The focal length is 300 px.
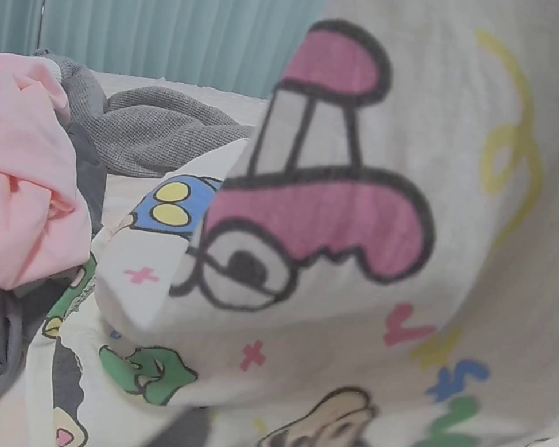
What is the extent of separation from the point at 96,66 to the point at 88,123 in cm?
116.8

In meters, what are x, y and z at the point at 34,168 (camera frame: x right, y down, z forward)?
(-0.101, -0.025, 0.102)

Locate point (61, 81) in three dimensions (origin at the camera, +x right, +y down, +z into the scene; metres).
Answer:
(-0.199, -0.136, 0.225)

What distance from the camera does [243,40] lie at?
1426 mm

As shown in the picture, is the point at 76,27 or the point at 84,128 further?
the point at 76,27

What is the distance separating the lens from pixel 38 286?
99 mm

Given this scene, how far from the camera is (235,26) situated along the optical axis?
135.8 cm

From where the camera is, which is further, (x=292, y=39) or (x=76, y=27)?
(x=292, y=39)

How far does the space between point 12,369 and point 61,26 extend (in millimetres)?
1386

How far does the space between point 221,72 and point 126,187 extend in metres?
1.425

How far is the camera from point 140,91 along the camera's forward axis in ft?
1.022

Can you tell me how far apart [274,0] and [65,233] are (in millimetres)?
1747

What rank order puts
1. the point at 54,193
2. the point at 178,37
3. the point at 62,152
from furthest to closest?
the point at 178,37
the point at 62,152
the point at 54,193

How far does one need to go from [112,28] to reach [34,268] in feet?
4.562

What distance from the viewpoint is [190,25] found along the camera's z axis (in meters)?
1.227

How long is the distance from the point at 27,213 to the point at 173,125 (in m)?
0.220

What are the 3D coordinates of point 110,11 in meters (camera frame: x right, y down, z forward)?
(-0.679, -0.883, 0.982)

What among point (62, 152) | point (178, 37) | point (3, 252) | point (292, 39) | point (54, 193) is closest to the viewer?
point (3, 252)

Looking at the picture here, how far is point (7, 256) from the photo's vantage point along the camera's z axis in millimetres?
80

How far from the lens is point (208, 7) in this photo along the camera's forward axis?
4.014 feet

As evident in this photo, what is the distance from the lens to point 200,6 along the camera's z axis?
1.201 metres

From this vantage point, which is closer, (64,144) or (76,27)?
(64,144)

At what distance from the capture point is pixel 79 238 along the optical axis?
114 millimetres
